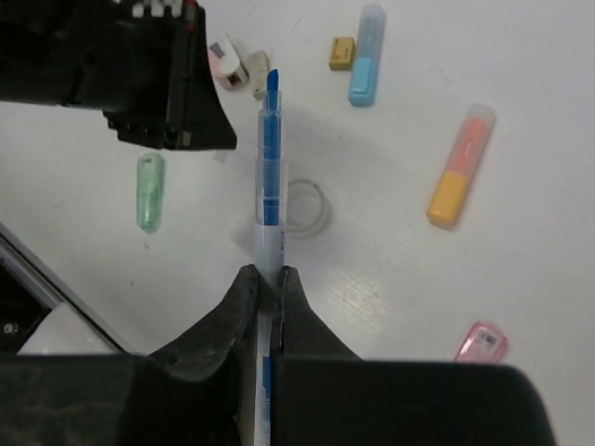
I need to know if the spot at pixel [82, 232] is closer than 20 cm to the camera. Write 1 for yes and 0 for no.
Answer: 0
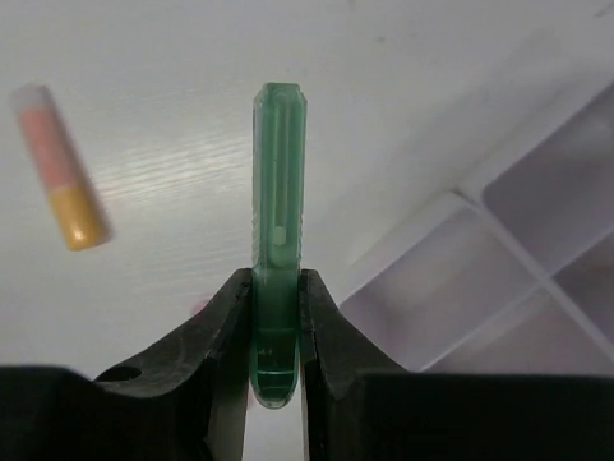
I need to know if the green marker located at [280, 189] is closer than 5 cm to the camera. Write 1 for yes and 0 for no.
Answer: 0
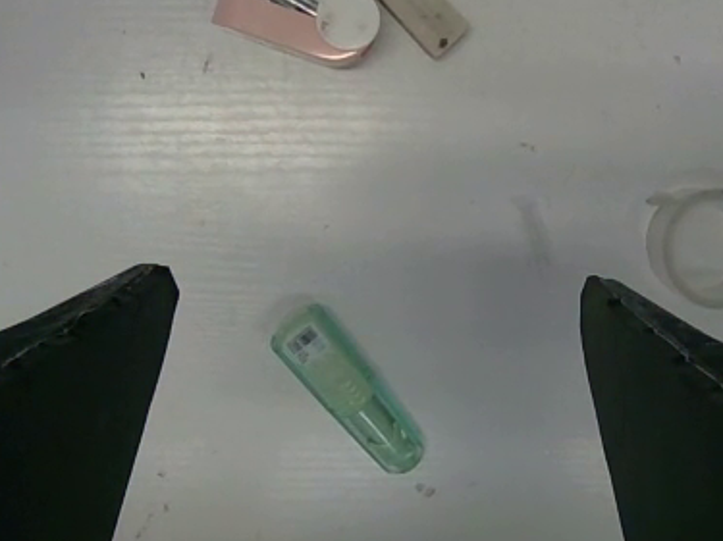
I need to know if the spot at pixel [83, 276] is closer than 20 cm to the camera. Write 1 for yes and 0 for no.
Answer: 0
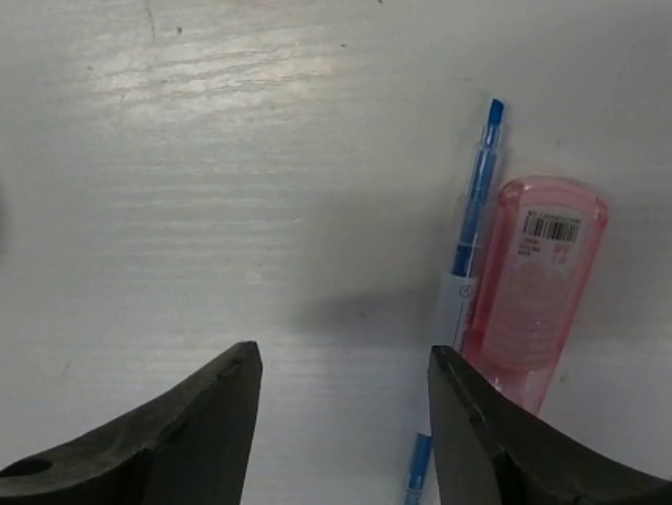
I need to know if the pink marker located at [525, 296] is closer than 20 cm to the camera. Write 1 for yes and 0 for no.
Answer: 1
